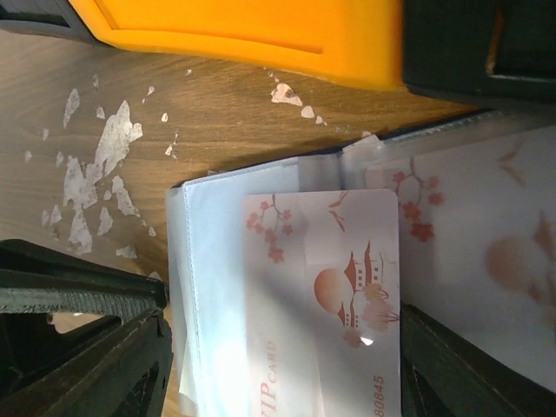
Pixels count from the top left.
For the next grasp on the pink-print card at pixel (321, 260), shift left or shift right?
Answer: right
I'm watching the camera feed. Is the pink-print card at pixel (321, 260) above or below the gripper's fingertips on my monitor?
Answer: above
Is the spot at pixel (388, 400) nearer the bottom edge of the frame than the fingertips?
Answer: yes
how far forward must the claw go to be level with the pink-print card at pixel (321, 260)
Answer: 0.9cm
